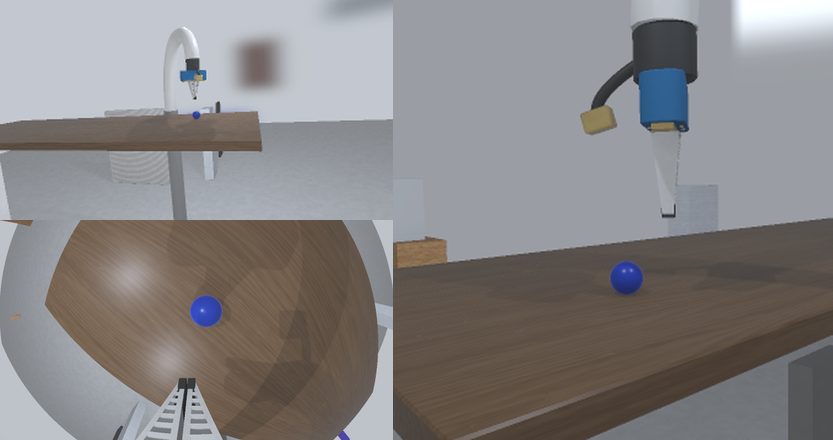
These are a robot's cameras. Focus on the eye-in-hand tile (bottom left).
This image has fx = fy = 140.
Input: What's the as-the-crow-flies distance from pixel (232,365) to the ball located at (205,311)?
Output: Best guess: 11.1 cm.
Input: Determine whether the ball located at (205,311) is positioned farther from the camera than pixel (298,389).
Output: No.
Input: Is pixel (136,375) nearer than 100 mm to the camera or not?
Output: No.
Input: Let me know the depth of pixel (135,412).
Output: About 115.2 cm.
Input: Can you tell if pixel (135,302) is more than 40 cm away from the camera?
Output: No.
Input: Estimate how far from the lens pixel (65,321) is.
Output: Approximately 18.8 cm.
